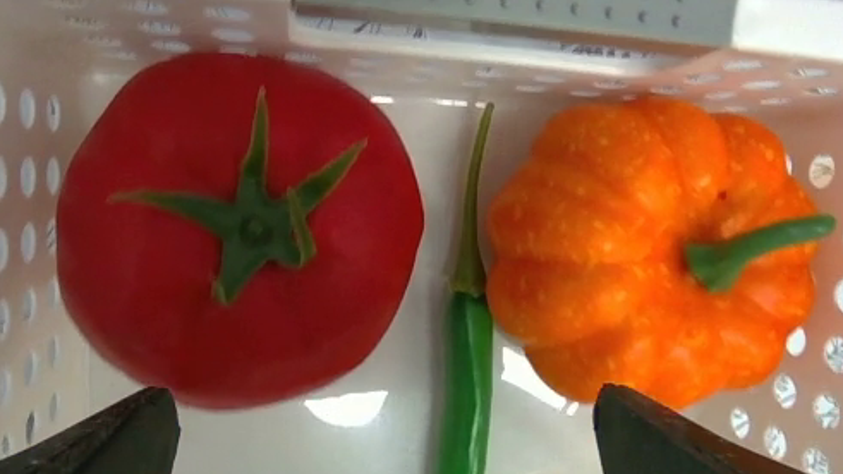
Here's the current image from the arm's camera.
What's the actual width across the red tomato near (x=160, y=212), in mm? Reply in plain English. A gripper closing on the red tomato near (x=160, y=212) needs an opening of about 74 mm.
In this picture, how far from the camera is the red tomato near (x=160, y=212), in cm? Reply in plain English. Along the camera's viewing axis, the red tomato near (x=160, y=212) is 14.5 cm out.
